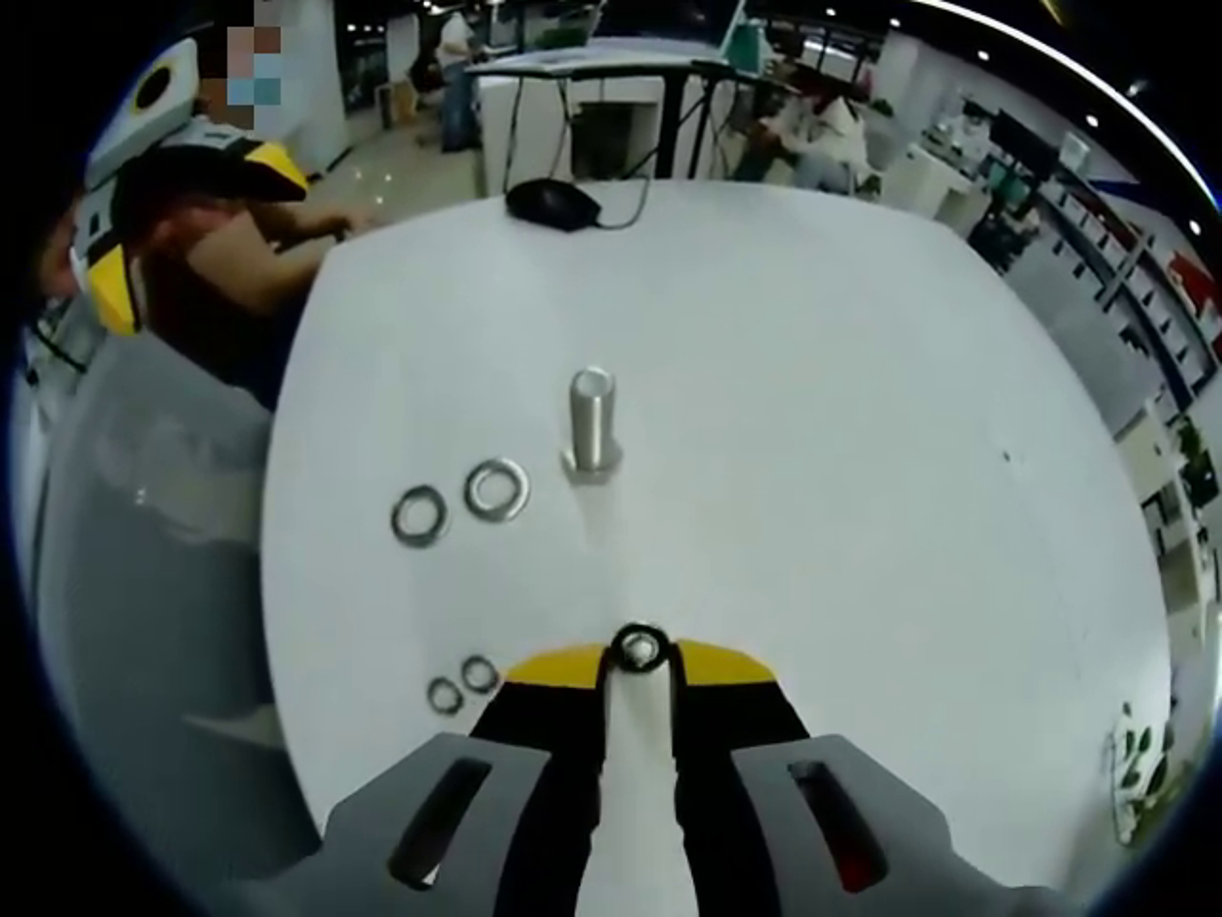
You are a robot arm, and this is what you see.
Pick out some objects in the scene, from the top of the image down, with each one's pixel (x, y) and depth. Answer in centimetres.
1. black computer mouse: [545, 201]; 33.4 cm
2. silver metal bolt: [594, 453]; 19.9 cm

